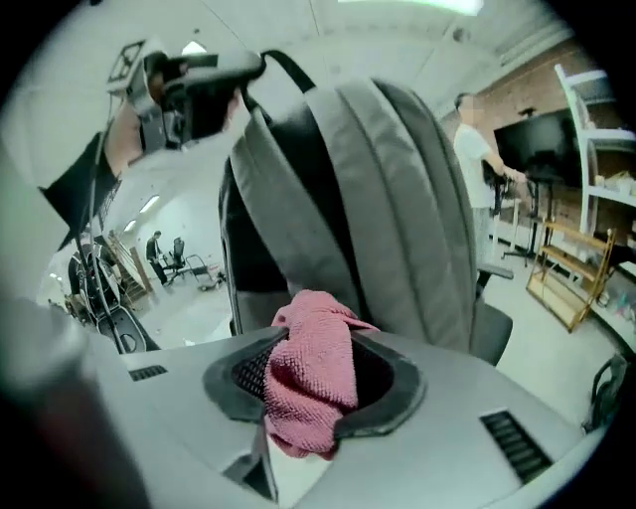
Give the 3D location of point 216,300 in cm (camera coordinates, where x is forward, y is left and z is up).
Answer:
(230.1, 174.1, -86.3)

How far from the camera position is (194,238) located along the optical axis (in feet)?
11.029

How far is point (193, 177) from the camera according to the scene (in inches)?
112.64

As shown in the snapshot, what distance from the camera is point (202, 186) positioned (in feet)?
9.517

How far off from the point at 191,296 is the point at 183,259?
4.724 ft

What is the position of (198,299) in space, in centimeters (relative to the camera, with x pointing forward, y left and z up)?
(245.9, 230.8, -95.0)

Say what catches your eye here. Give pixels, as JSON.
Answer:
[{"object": "black top handle", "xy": [289, 69]}, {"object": "cloth", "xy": [309, 388]}]

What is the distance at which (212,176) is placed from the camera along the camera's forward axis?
110.01 inches

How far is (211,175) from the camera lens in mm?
2786

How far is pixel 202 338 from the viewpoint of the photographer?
1.414 metres

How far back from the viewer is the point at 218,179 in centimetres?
279.8

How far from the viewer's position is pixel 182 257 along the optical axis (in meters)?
3.336
